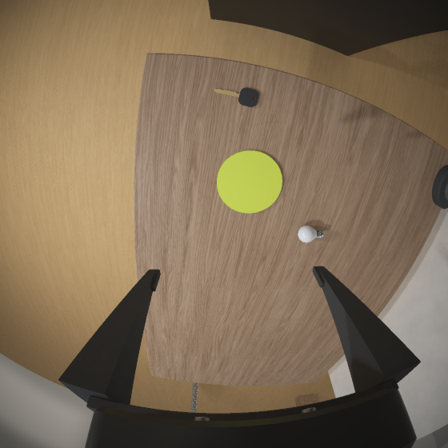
- lateral correction for the bulb at [309, 234]: Right
- the key at [243, 96] offset above or below gripper aim (wrist camera): Up 4.6 inches
- lateral correction for the key at [243, 96]: Right
- lateral gap from the fingertips to the coaster at [249, 182]: Right 1.1 inches
- Vertical fingertip aim correction toward the spot at pixel [267, 152] (wrist cam): Up
